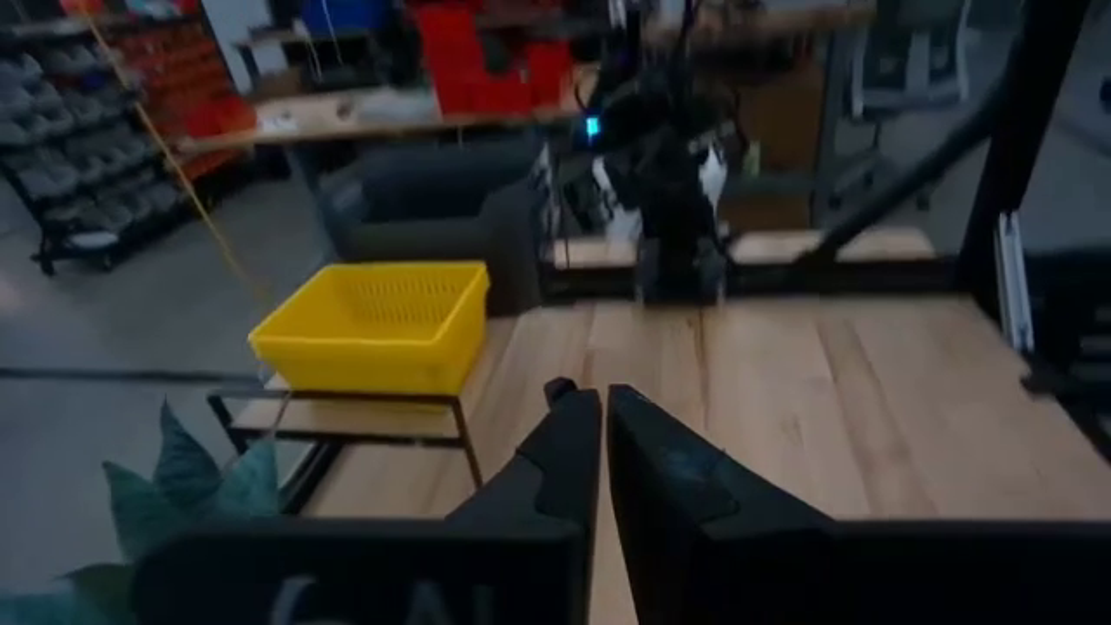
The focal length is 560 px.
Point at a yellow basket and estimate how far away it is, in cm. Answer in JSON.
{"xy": [368, 311], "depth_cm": 50.5}
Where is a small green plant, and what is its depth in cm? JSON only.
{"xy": [195, 493], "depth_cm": 34.0}
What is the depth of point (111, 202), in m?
3.43
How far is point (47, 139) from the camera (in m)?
3.07
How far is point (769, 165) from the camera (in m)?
2.60
